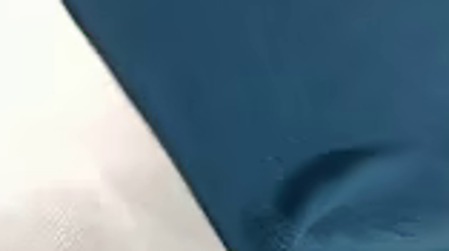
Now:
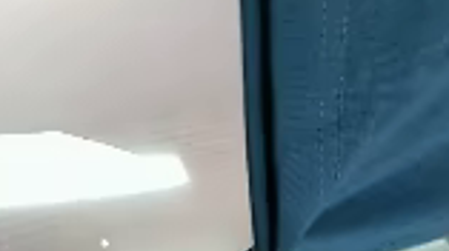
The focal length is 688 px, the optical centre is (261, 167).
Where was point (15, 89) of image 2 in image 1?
out of view
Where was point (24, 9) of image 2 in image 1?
out of view
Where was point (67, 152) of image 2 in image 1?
out of view
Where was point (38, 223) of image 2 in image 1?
out of view
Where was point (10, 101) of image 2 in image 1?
out of view
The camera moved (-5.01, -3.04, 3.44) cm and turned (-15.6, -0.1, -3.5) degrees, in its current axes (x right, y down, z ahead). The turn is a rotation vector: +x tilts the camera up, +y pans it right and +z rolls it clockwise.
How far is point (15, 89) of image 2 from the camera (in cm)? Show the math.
Match in image 1: out of view, so can't triangulate
Estimated depth ≈ 17.2 cm
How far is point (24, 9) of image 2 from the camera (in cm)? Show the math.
Match in image 1: out of view, so can't triangulate
Estimated depth ≈ 15.8 cm
